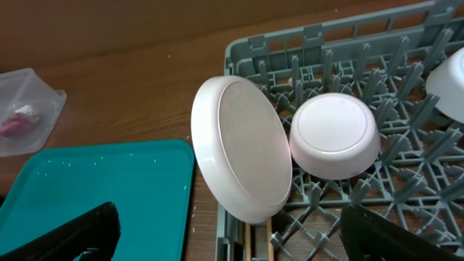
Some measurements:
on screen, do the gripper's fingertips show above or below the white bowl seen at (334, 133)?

Below.

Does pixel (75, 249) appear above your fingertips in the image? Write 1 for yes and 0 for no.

0.

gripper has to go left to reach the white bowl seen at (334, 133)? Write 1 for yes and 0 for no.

0

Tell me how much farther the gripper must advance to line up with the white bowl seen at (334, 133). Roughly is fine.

About 19 cm.

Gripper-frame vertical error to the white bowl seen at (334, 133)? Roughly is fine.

Down: 5 cm.

